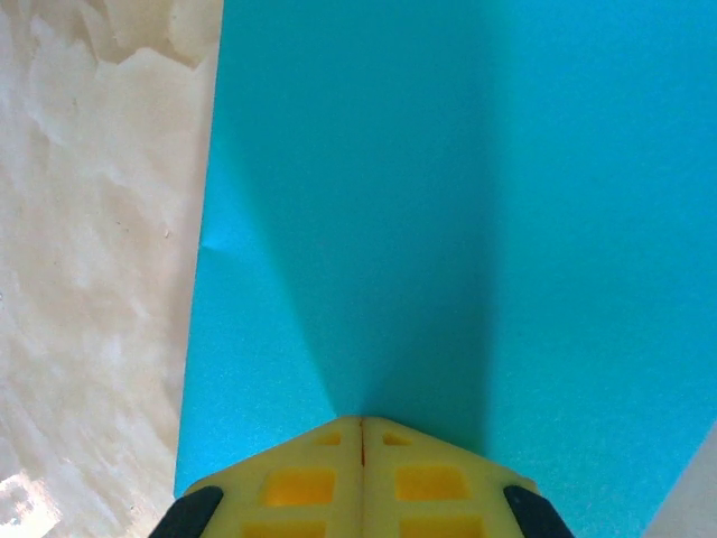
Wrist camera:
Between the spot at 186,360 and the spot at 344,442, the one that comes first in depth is the spot at 344,442.
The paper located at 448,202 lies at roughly 73 millimeters from the camera.
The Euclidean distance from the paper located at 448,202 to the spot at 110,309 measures 109 millimeters.
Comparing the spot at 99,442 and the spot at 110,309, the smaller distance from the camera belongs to the spot at 110,309.
